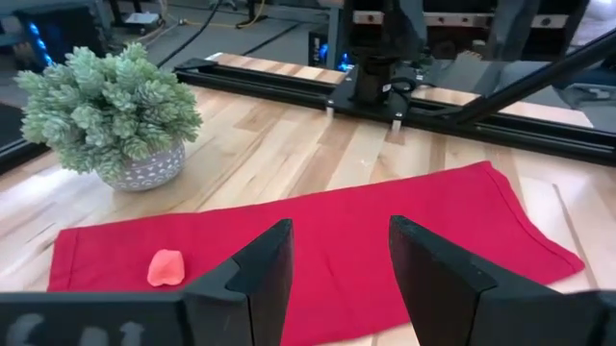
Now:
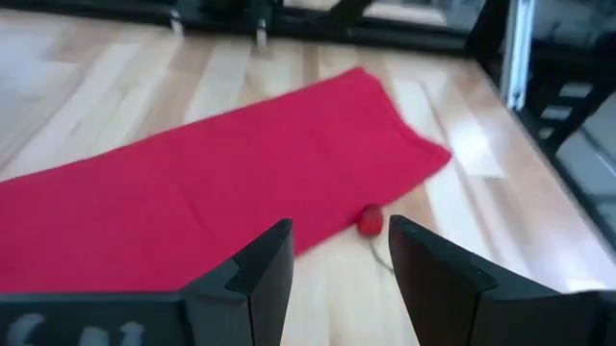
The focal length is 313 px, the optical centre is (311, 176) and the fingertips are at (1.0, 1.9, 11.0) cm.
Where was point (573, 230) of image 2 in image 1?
out of view
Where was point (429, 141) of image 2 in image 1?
[558, 245]
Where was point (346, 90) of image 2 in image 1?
[471, 181]
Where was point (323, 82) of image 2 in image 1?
[449, 171]
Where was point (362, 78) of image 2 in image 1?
[489, 172]
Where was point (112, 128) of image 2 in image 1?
[274, 185]
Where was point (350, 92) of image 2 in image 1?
[475, 184]
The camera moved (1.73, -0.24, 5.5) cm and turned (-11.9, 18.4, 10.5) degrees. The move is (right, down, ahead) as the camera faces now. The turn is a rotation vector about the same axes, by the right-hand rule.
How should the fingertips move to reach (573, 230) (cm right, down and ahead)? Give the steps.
Same point in image 1: out of view, so can't triangulate
Depth ≈ 25.6 cm
Right of the camera ≈ 21.8 cm
Down from the camera ≈ 4.5 cm
Offset = (right, down, depth) - fingertips = (21.8, 4.5, 25.6) - (1.0, 1.9, 11.0) = (20.8, 2.6, 14.6) cm
Would the fingertips close on that exact spot? no
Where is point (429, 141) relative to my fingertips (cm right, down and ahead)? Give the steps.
Same point in image 1: (558, 245)
Lens distortion: small
Without the rotation = (558, 245) rotated by (11.9, -18.4, -10.5) degrees = (424, 143)
Disparity in x = 424 - 429 = -5 px, too small to triangulate
Depth ≈ 30.3 cm
Right of the camera = (x - centre x) × depth / focal length = (429 - 311) × 30.3 / 313 = 11.4 cm
Down from the camera = (y - centre y) × depth / focal length = (141 - 176) × 30.3 / 313 = -3.4 cm
Offset = (right, down, depth) - fingertips = (11.4, -3.4, 30.3) - (1.0, 1.9, 11.0) = (10.4, -5.3, 19.3) cm
Would the fingertips close on that exact spot? no
